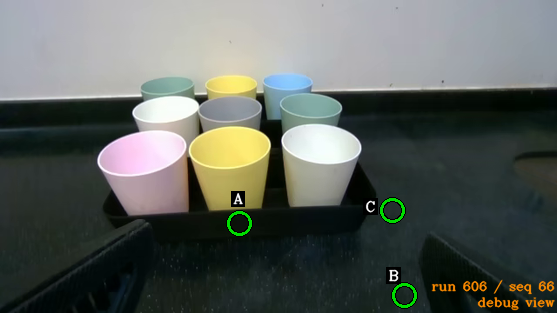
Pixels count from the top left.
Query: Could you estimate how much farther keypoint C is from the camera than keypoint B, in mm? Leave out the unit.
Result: 83
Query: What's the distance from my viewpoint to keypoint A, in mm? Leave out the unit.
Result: 267
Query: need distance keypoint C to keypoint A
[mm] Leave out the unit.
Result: 173
